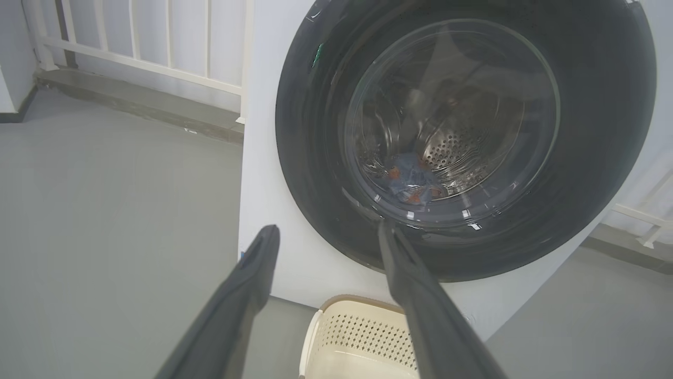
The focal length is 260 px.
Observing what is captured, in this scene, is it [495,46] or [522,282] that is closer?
[495,46]

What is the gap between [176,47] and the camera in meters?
1.104

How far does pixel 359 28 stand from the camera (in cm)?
29.8

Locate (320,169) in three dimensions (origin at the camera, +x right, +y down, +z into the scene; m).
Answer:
(-0.028, -0.052, 0.397)

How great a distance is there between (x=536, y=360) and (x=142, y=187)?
49.62 inches

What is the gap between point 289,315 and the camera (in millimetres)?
587

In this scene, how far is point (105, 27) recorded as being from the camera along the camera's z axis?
1.067 metres

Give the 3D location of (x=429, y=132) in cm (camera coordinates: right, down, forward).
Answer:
(14.9, -11.6, 41.8)

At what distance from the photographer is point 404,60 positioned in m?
0.344

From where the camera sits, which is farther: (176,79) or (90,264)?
(176,79)

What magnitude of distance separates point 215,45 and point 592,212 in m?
1.358

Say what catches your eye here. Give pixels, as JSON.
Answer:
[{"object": "clothes", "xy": [412, 182]}]

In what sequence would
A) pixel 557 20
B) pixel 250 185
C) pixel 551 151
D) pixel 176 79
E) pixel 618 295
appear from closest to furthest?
pixel 557 20 → pixel 551 151 → pixel 250 185 → pixel 618 295 → pixel 176 79

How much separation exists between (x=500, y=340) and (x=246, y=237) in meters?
0.702

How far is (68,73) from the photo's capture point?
1.185 metres

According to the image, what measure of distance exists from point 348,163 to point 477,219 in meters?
0.236

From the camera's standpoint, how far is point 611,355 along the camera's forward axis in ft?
2.322

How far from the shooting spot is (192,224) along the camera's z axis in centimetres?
74.8
